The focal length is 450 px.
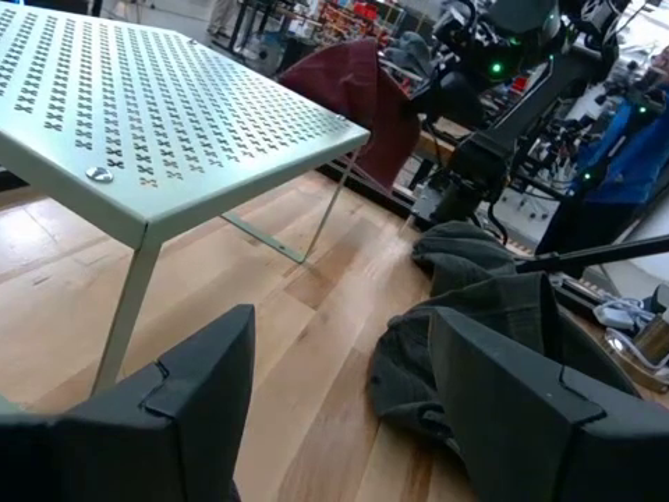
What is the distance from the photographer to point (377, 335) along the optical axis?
43.8 cm

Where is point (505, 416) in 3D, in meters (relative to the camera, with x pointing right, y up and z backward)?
(0.028, -0.027, -0.075)

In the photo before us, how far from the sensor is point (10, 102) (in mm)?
170

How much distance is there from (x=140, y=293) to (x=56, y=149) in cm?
5.9

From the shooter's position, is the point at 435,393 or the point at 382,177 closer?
the point at 435,393

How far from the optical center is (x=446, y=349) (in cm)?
9.5

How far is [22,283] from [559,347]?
0.408 metres

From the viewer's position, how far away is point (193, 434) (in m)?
0.062

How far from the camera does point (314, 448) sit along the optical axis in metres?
0.295

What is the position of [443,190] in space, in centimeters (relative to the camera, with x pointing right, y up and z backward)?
(19.1, 10.6, -80.9)

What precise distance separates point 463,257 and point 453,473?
335mm

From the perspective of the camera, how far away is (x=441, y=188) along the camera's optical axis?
0.818 m

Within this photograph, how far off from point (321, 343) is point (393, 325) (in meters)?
0.078

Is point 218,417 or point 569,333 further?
point 569,333

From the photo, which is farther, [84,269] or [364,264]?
[364,264]

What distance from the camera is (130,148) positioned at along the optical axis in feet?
0.600

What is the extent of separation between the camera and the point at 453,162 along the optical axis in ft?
2.407
